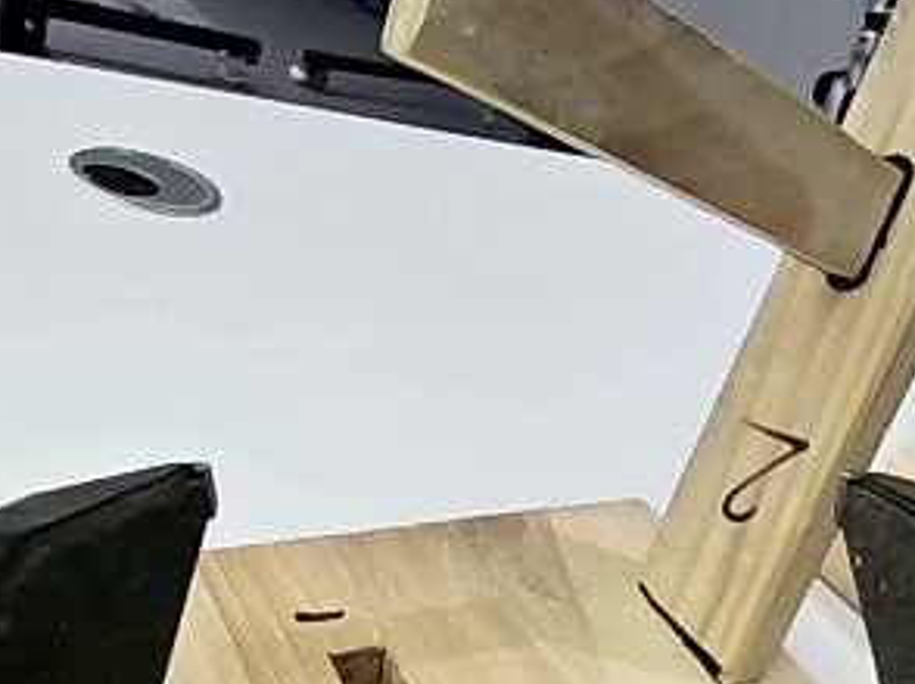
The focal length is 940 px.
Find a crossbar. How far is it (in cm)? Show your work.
Pixel: (627, 69)
Endpoints: (608, 160), (679, 18)
Span in pixels = sqrt((679 - 608)^2 + (160 - 18)^2) = 159 px
Physical span ≈ 2.4 cm
Depth = focal length * physical span / span in pixels = 940 * 2.4 / 159 = 14.2 cm
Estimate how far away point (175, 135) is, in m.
0.443
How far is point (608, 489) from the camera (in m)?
0.328
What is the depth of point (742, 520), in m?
0.220
